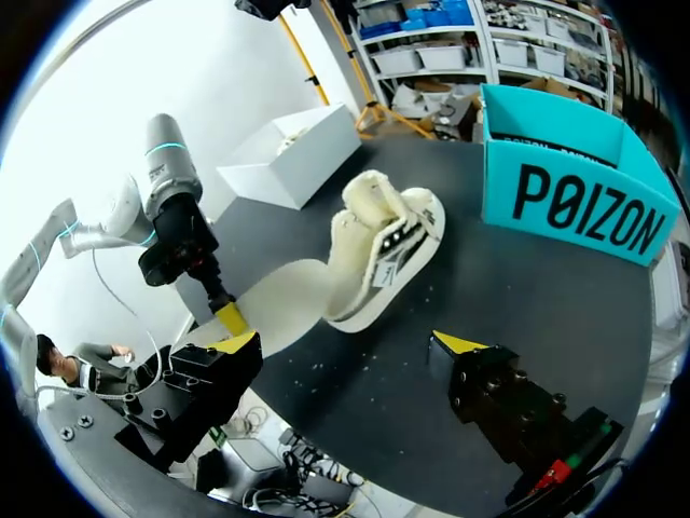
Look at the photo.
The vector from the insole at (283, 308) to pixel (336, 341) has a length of 10.5 centimetres.
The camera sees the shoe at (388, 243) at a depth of 26.8 centimetres.
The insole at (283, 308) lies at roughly 24.9 centimetres from the camera.
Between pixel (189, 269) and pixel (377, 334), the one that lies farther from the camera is pixel (377, 334).
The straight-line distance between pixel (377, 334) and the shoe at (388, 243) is 12.4 centimetres.
